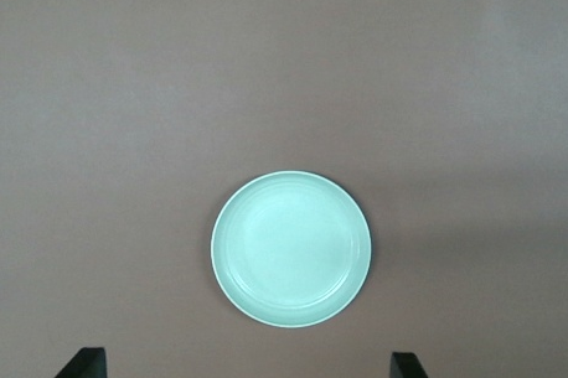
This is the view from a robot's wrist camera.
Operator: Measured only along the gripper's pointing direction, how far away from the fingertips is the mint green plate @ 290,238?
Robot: About 17.6 inches
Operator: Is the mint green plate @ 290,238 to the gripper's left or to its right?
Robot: Right
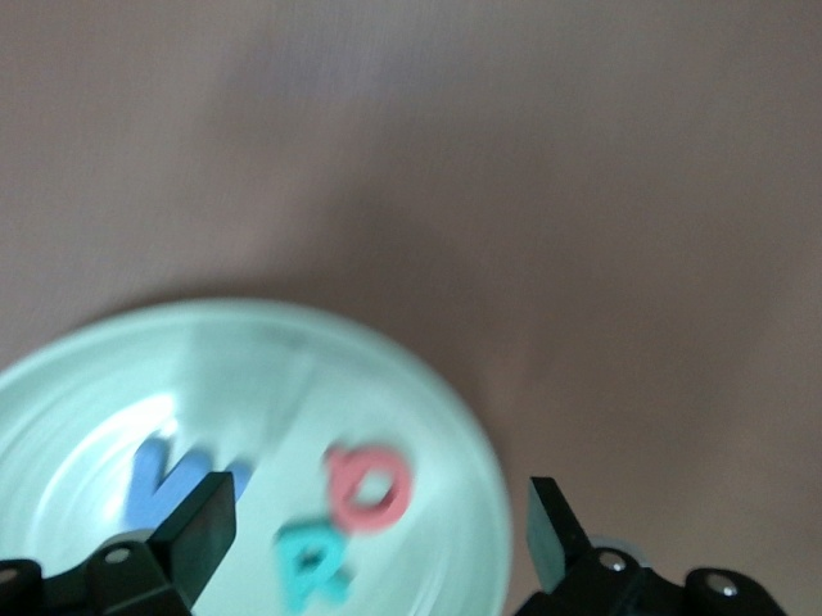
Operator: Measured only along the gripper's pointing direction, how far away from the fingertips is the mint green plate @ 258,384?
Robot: About 0.5 inches
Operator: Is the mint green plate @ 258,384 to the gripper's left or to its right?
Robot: Left
